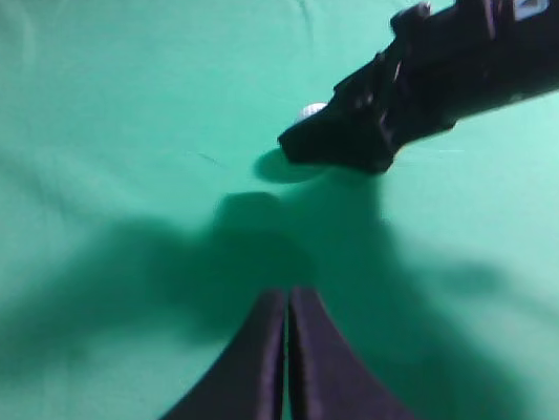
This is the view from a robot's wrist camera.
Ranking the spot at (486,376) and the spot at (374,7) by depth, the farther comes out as the spot at (374,7).
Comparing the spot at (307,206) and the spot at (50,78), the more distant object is the spot at (50,78).
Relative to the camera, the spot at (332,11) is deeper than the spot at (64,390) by 28 centimeters.
